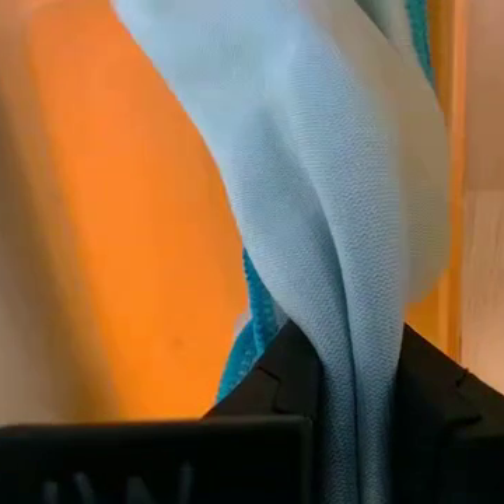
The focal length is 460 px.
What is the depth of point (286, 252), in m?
0.088
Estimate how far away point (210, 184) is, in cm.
16.4
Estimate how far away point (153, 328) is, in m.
0.201
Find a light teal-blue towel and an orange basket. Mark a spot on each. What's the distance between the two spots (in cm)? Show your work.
Light teal-blue towel: at (310, 182), depth ≈ 9.0 cm
Orange basket: at (143, 240), depth ≈ 18.6 cm
Difference across the image ≈ 7.0 cm
Depth difference = 18.6 - 9.0 = 9.6 cm
Distance = sqrt(difference across the image^2 + depth difference^2) = sqrt(7.0^2 + 9.6^2) = 11.9 cm
